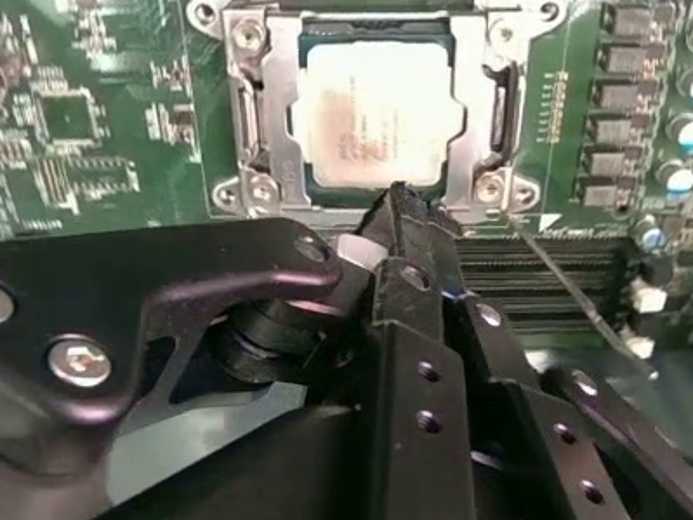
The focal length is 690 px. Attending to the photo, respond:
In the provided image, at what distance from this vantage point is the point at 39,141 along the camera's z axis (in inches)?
8.34

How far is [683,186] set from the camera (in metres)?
0.20

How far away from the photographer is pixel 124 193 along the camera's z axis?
0.22m

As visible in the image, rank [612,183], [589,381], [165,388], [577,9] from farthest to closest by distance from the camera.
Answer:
[612,183], [577,9], [589,381], [165,388]

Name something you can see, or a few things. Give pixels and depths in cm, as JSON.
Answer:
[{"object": "green circuit board", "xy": [35, 115], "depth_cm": 20.7}]

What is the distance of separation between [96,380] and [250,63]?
0.14 m

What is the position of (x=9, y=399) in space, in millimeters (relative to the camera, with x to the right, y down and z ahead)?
(-31, 13, 64)

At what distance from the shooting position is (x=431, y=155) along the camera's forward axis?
0.665ft

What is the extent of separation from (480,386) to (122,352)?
0.06m

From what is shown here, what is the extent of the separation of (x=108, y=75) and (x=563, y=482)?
0.17 m

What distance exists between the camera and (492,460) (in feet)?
0.31

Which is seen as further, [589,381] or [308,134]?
[308,134]

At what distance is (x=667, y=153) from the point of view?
8.17 inches

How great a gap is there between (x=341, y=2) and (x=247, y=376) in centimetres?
11.7

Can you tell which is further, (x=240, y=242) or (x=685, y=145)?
(x=685, y=145)

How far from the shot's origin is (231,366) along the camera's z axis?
0.11 m

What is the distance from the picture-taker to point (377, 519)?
64mm

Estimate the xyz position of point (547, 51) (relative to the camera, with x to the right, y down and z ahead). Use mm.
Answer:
(57, -58, 193)
